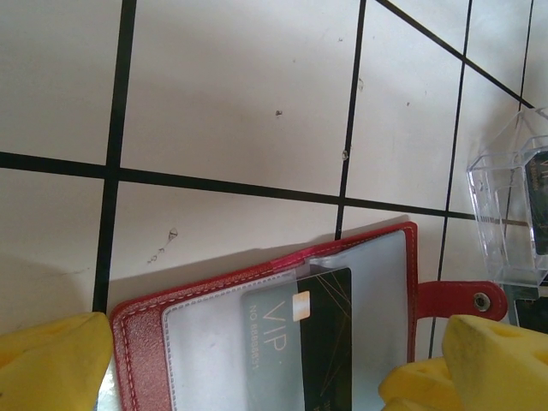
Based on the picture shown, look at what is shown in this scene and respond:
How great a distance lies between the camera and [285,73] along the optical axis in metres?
0.134

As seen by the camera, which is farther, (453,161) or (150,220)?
(453,161)

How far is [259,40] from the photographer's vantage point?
0.126m

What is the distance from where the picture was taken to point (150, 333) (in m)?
0.107

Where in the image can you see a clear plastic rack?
(505,215)

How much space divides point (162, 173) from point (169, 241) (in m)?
0.023

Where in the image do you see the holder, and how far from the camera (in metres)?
(206, 300), 0.114 metres

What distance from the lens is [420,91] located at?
0.624 feet

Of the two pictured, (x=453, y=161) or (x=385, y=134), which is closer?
(x=385, y=134)

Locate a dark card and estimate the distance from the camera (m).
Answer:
[321,343], 0.144 m

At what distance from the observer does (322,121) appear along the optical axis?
0.485 feet

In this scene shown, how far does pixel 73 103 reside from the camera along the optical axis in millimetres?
93

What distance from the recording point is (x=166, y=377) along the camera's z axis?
112 mm

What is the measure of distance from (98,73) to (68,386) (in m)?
0.082

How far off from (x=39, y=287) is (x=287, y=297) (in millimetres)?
81

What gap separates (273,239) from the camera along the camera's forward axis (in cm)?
13.7

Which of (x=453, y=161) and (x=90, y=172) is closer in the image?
(x=90, y=172)

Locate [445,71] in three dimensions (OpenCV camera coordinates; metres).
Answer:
(0.106, -0.083, 0.204)

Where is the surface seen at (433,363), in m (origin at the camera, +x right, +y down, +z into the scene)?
(0.073, 0.071, 0.152)

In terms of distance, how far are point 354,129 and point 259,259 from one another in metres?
0.077
